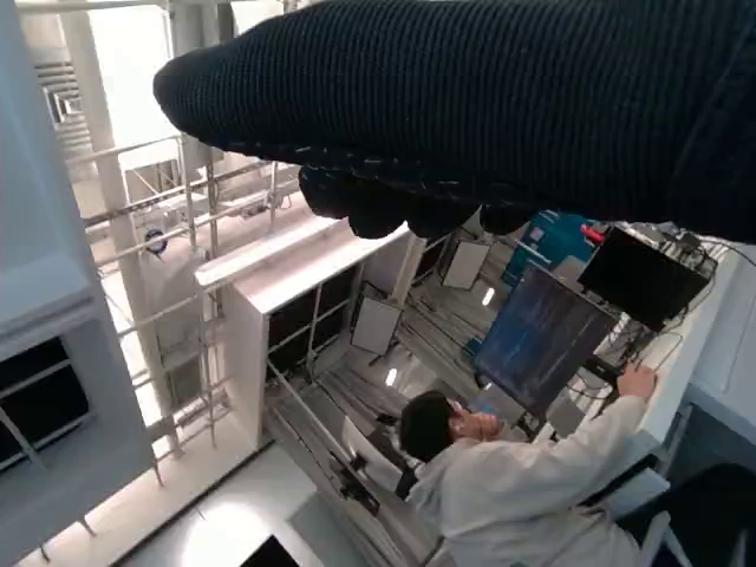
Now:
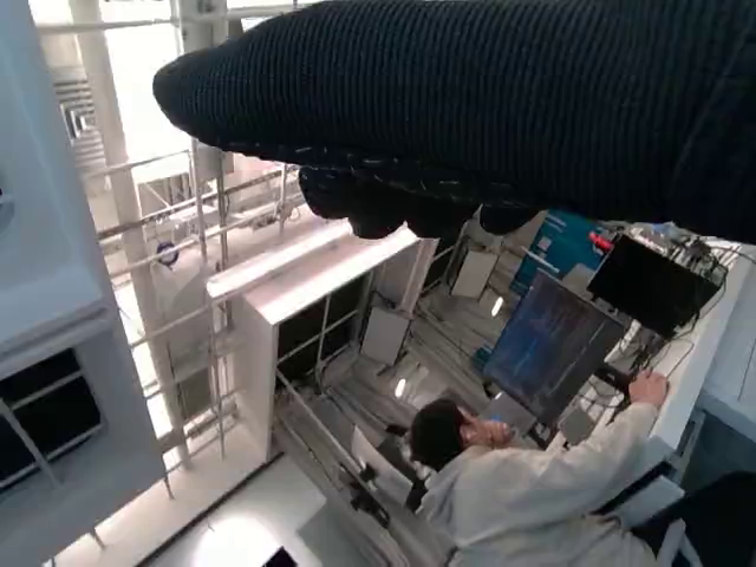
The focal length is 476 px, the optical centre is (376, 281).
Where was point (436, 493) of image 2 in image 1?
[424, 484]
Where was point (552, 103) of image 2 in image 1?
on the gripper
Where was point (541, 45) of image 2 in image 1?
on the gripper
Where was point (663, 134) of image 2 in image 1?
on the gripper
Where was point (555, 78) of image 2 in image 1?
on the gripper
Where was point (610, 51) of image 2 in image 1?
on the gripper
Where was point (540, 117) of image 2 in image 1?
on the gripper
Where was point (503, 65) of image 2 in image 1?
on the gripper
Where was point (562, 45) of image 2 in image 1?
on the gripper
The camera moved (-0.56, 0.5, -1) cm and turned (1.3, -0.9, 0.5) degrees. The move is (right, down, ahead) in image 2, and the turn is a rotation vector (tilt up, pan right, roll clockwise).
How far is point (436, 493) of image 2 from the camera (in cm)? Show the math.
In image 1: (424, 484)
Lens distortion: small
With the camera's turn undone = (424, 484) rotated by (-1.3, 0.9, -0.5) degrees = (434, 497)
Shift in y = 497 - 493 = 4 px, too small to triangulate
Estimated depth: about 114.8 cm
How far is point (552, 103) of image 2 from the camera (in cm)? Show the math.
In image 1: it moves with the camera, so can't triangulate
Estimated depth: about 5.9 cm
